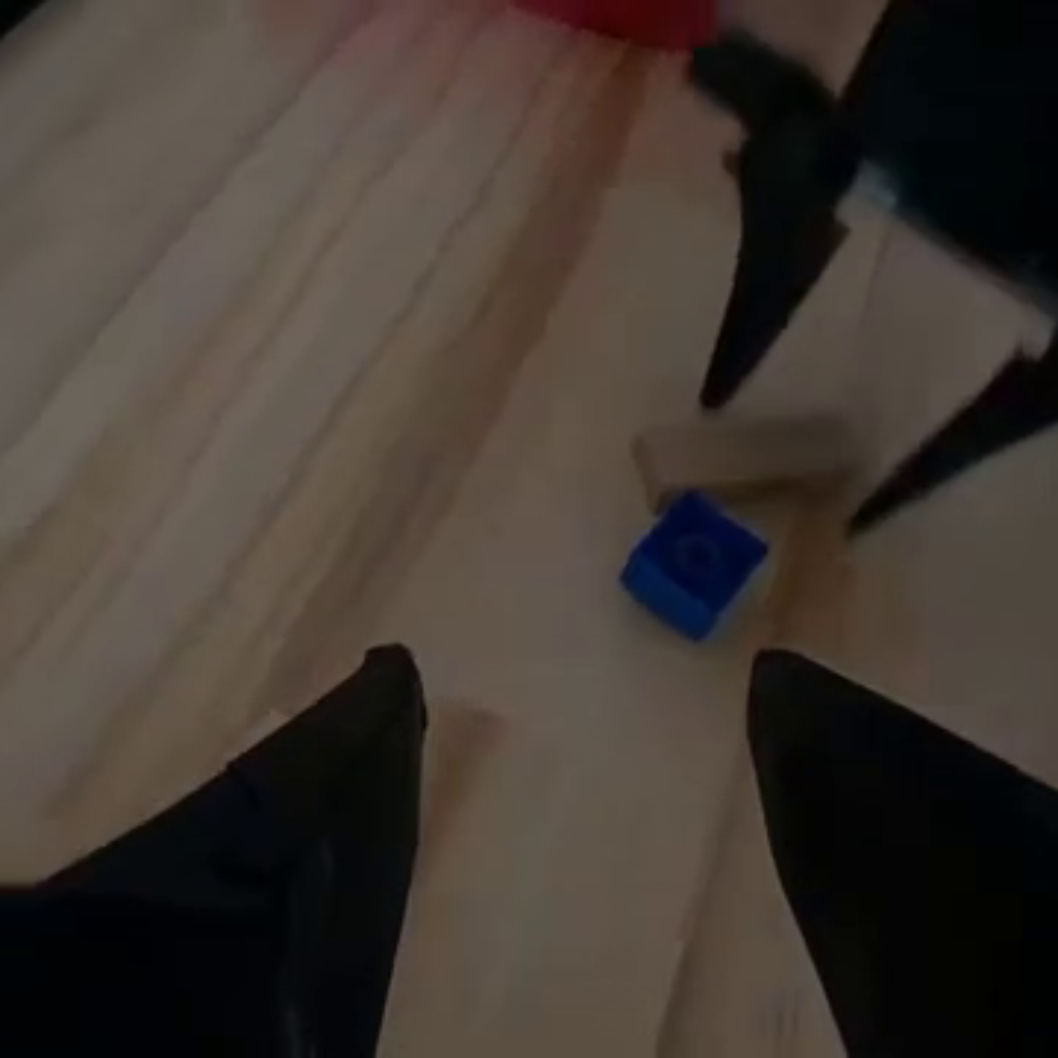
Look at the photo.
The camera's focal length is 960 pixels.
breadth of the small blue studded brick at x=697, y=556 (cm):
3.2
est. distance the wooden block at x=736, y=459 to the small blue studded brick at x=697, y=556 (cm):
5.6
